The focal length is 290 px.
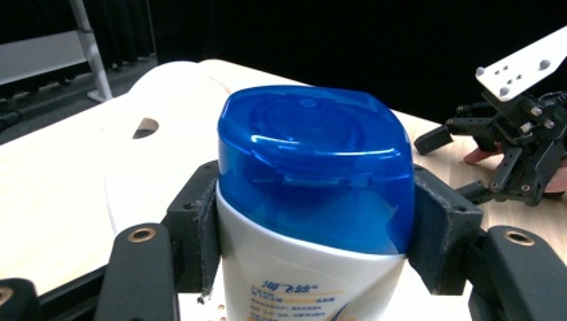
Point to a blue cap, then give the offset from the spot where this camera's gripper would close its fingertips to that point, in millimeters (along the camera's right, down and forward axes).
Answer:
(312,166), offset (-3, -6, -50)

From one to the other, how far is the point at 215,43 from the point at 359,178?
4.688ft

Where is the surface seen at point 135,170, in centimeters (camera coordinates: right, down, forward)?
(-14.9, 1.0, 29.2)

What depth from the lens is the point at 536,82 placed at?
0.223m

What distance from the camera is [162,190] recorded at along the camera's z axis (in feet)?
0.902

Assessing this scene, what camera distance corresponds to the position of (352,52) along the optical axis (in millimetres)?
880

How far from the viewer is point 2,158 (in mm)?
288

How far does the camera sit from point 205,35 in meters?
1.386

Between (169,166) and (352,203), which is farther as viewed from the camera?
(169,166)

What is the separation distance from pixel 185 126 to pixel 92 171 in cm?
11.3

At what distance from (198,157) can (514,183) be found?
0.303 meters

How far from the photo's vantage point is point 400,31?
0.764m

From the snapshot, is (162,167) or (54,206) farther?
(162,167)

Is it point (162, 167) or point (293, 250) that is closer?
point (293, 250)

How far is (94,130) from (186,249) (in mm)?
335

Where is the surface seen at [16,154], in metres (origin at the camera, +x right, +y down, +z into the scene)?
(-0.273, -0.006, 0.294)

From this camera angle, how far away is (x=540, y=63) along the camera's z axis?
0.224 meters

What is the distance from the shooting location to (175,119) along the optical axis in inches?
14.50
